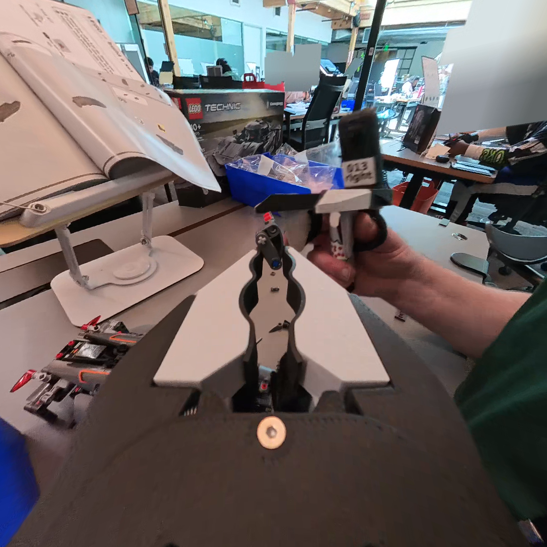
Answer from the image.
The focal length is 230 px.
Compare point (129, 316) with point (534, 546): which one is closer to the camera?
The nearer one is point (534, 546).
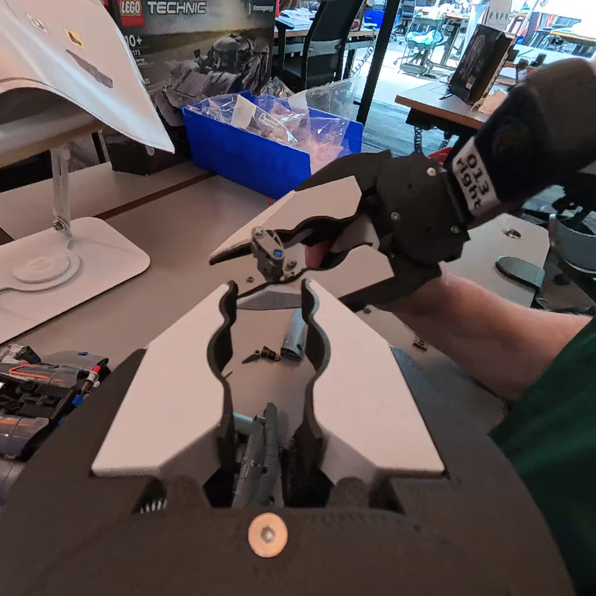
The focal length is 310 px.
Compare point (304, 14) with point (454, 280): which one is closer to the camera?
The nearer one is point (454, 280).
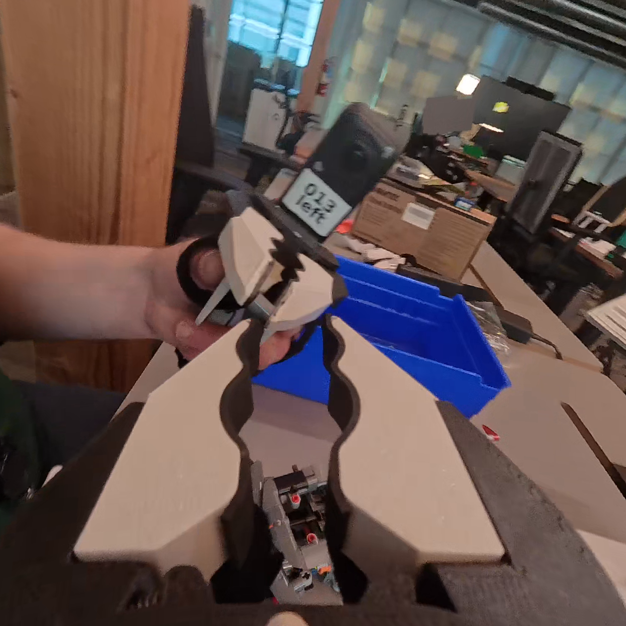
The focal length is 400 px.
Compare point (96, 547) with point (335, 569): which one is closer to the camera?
The nearer one is point (96, 547).
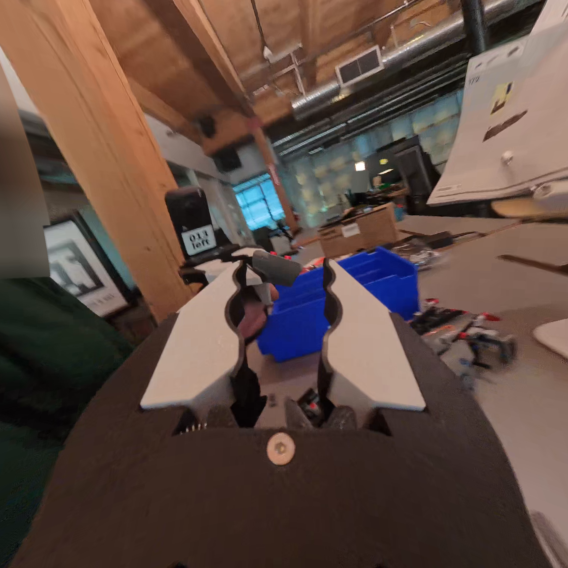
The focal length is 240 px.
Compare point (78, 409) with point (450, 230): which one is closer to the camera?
The nearer one is point (78, 409).
